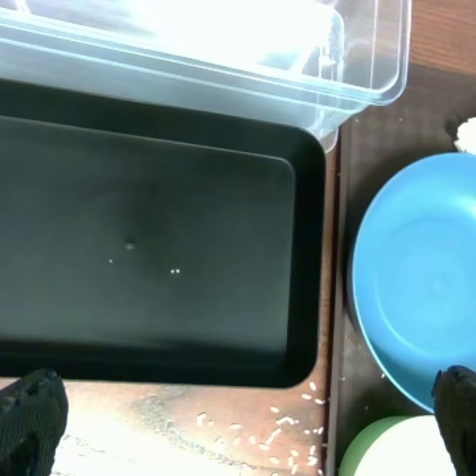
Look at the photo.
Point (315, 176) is 2.7 centimetres above the table.
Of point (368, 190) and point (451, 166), point (451, 166) is higher.
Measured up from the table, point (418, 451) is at 4.1 centimetres.
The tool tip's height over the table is 22.8 centimetres.
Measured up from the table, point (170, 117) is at 2.9 centimetres.
